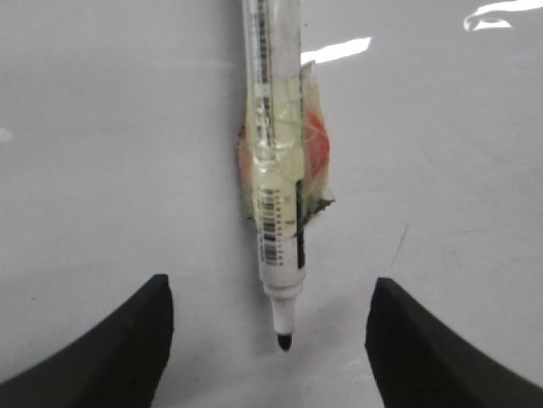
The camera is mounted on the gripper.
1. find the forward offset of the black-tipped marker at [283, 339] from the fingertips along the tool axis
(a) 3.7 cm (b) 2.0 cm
b
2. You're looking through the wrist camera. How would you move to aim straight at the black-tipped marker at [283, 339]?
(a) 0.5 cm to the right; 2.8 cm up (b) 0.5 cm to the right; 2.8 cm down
b
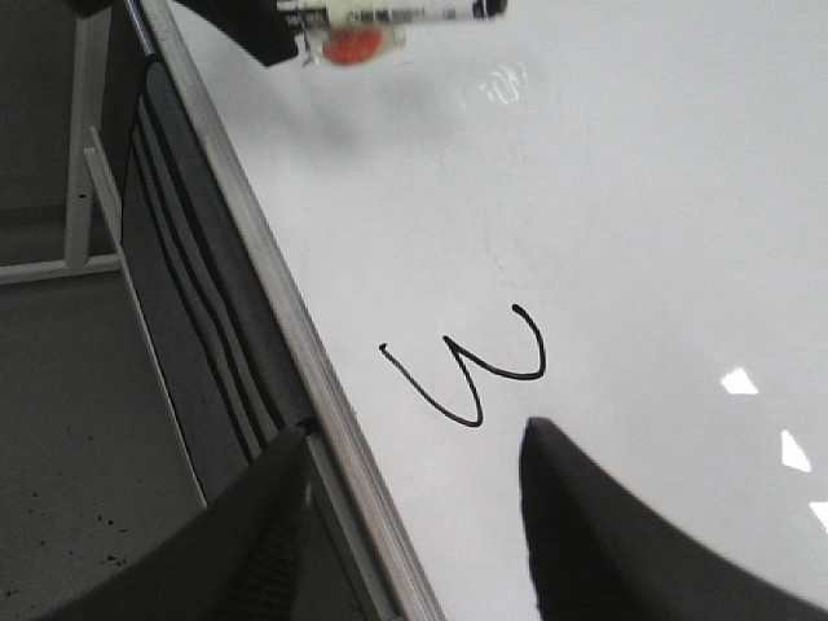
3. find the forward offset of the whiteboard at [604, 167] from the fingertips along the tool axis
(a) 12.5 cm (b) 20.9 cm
b
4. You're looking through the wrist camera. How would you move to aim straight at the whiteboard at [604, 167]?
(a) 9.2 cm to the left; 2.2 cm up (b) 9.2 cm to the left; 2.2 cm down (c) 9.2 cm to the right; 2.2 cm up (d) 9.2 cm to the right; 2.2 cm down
c
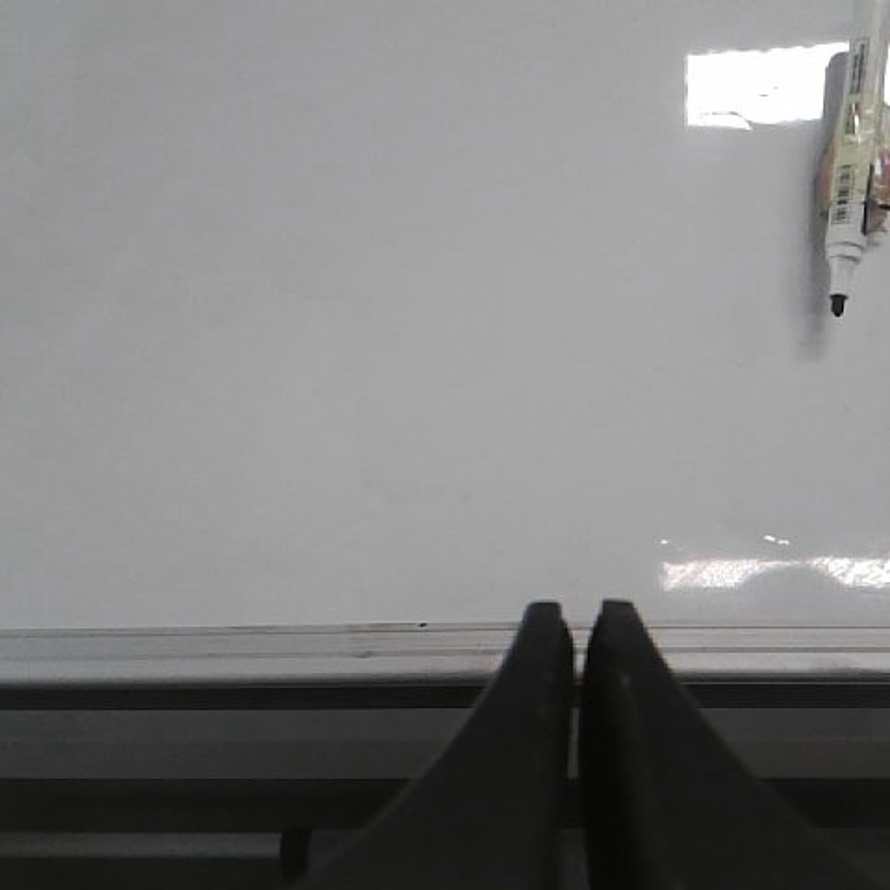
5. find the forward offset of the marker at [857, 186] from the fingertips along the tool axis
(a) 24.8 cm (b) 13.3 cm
a
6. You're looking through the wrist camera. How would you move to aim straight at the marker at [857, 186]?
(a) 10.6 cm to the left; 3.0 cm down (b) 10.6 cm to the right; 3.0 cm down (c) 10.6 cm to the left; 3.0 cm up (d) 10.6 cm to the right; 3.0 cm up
d
